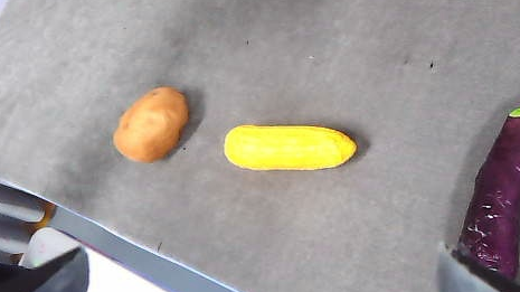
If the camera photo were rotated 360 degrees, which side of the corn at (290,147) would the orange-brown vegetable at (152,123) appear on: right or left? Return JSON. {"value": "left"}
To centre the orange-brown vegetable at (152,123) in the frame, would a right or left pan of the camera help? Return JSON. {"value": "left"}
